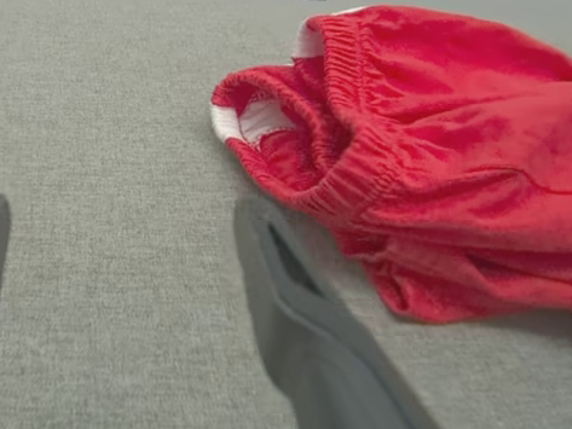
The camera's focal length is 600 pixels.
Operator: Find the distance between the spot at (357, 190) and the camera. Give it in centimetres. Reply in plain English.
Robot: Roughly 19.0cm from the viewpoint.
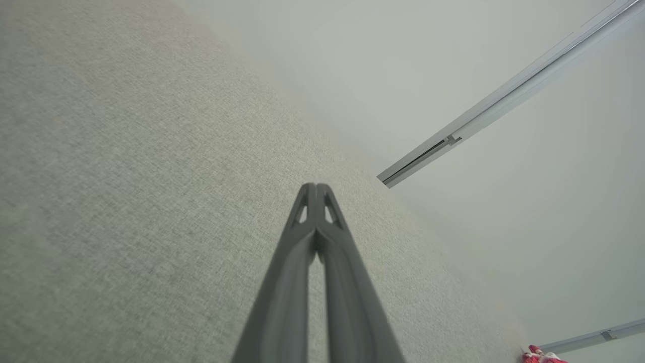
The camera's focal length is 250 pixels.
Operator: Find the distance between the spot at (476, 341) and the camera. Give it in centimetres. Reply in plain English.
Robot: Roughly 32.4cm from the viewpoint.
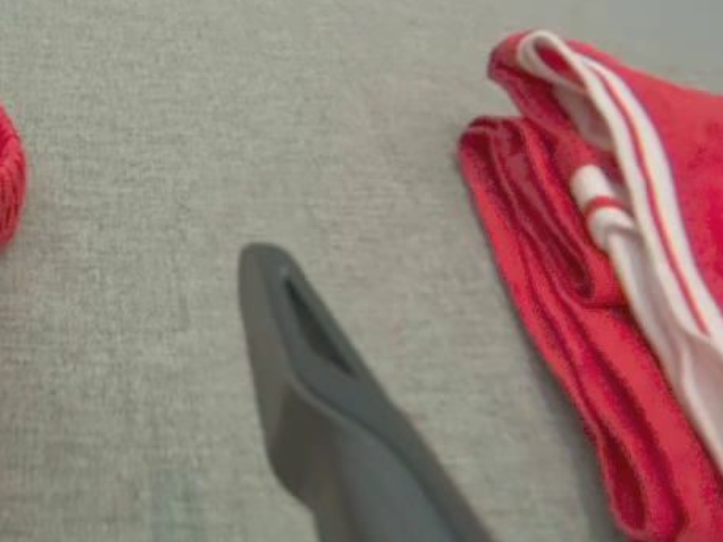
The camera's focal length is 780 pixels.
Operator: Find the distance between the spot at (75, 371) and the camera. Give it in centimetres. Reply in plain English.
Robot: Roughly 14.2cm from the viewpoint.
